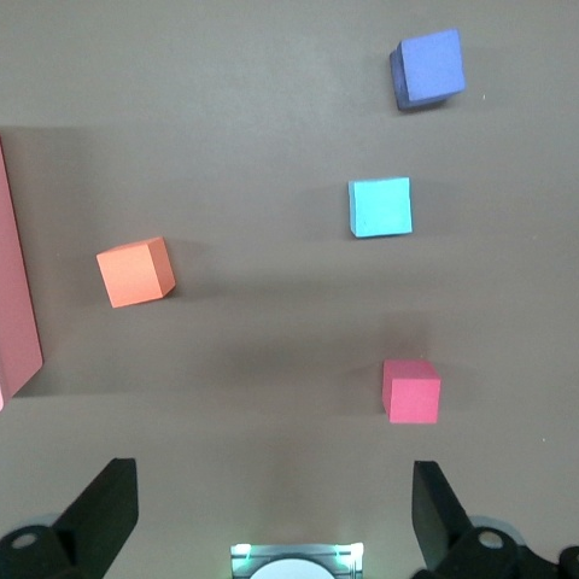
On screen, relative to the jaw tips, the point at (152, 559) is lower.
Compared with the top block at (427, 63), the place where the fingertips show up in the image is lower.
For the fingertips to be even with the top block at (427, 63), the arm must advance 33 centimetres.
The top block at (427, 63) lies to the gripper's right.
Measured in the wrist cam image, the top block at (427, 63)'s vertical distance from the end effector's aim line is 27 centimetres up.
